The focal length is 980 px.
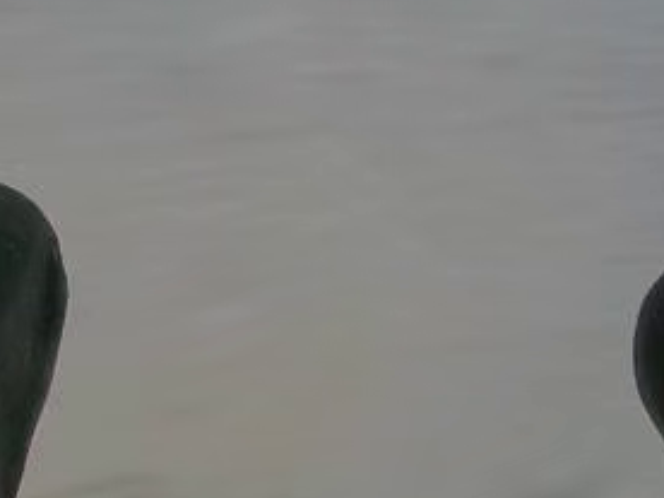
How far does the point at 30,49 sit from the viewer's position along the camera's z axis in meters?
0.157

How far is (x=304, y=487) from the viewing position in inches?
9.37

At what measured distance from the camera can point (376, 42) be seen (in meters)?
0.168

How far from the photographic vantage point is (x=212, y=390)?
212 millimetres

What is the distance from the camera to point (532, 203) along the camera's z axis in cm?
19.3

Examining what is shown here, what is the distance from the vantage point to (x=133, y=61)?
16.2 centimetres

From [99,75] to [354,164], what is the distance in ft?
0.162

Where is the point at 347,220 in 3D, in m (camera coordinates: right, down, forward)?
(0.003, -0.006, 0.190)

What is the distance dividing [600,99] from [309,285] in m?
0.067

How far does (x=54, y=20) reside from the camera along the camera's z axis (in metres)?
0.155

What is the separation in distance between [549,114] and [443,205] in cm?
2.7

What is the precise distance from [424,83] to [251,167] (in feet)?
0.115

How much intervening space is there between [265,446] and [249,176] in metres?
0.074

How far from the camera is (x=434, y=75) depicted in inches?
6.83

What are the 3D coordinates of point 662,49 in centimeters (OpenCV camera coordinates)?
(5.9, -3.6, 17.6)

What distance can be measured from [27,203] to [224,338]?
10.8cm

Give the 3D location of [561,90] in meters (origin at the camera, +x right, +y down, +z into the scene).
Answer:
(0.042, -0.029, 0.179)

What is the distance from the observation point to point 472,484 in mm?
245
